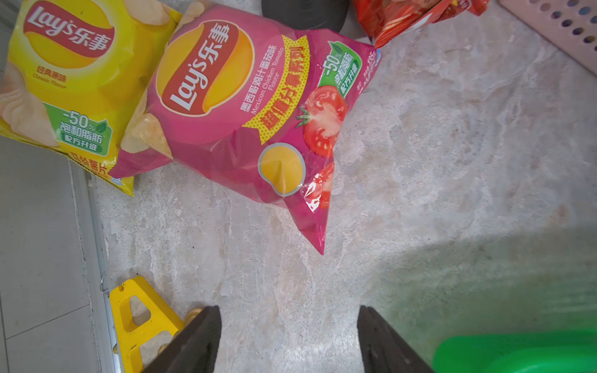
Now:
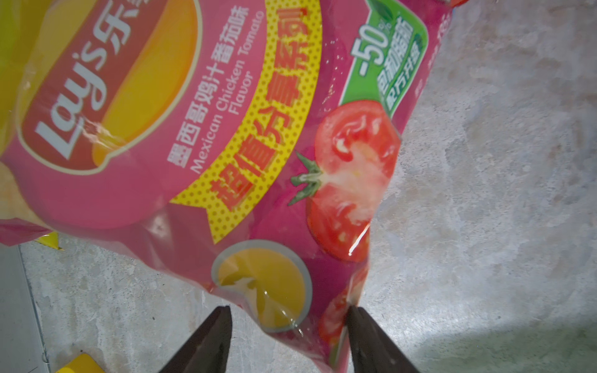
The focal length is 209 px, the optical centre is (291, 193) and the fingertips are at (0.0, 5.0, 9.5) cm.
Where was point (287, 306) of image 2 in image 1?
[294, 177]
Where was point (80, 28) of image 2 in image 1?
[191, 52]
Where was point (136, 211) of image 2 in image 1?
[224, 131]
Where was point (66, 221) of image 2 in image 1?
[185, 141]
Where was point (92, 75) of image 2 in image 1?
[199, 74]
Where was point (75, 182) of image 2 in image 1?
[193, 120]
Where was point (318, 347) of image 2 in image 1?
[307, 203]
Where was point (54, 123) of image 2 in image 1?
[180, 95]
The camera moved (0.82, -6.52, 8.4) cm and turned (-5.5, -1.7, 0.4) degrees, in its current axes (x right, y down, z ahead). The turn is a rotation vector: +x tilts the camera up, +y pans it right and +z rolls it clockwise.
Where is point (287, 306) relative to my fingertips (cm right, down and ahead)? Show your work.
Match in image 1: (294, 177)
Lens distortion: small
With the camera's turn undone = (294, 177) rotated by (5.5, 1.7, -0.4) degrees = (300, 157)
Shift in y = 157 - 306 = -149 px
Pixels from centre = 157 - 193 = -36 px
Depth = (focal length * move down - pixels from centre * move ahead) / shift = (209 * (-6.52) - (-36) * 8.4) / (-149) = (-1362.68 - (-302.4)) / (-149) = -1060.28 / (-149) = 7.1 cm
Right of the camera ~ -0.1 cm
Down from the camera ~ 3.6 cm
From the fingertips = (right, down, depth) - fingertips = (-0.1, 3.6, 7.1) - (0.0, 5.0, 9.5) = (-0.1, -1.4, -2.4) cm
Would the fingertips close on that exact spot? no
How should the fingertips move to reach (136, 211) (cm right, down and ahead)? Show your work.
Match in image 1: (224, 131)
Lens distortion: small, but non-square pixels can throw off triangulation
Depth by eye ~ 7.5 cm
Right of the camera = (x - centre x) * depth / focal length = (136 - 291) * 7.5 / 209 = -5.6 cm
Down from the camera = (y - centre y) * depth / focal length = (211 - 193) * 7.5 / 209 = 0.6 cm
From the fingertips = (right, down, depth) - fingertips = (-5.6, 0.6, 7.5) - (0.0, 5.0, 9.5) = (-5.6, -4.4, -2.0) cm
Would the fingertips close on that exact spot? no
